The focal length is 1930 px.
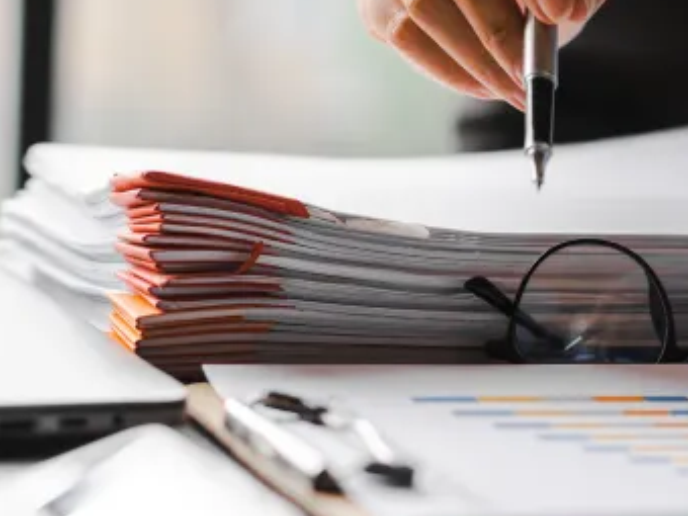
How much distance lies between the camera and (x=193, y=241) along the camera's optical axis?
0.91 meters

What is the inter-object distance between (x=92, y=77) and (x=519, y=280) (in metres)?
2.09

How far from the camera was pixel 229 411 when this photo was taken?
80 cm

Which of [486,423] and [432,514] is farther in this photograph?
[486,423]

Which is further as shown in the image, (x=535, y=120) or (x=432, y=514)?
(x=535, y=120)

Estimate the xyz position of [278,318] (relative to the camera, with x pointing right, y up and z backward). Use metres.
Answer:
(-0.03, -0.03, -0.92)

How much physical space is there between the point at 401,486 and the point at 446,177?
19.5 inches

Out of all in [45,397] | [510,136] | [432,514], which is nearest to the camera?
[432,514]

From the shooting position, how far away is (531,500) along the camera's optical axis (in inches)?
26.6

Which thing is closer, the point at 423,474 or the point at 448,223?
the point at 423,474

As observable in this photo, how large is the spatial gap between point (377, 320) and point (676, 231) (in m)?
0.17

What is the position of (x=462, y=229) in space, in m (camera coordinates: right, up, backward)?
(0.06, 0.01, -0.96)

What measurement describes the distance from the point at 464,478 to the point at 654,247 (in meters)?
0.29

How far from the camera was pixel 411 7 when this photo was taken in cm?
113

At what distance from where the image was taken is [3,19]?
103 inches

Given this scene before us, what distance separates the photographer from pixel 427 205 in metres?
1.04

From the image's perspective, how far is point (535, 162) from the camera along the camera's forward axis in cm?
105

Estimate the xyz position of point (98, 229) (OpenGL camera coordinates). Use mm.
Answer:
(-127, 15, -1022)

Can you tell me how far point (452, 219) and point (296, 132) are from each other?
2.21m

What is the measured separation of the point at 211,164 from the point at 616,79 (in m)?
0.75

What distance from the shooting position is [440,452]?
29.6 inches

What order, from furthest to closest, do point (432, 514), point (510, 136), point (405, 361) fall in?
1. point (510, 136)
2. point (405, 361)
3. point (432, 514)

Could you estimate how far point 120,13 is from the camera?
118 inches
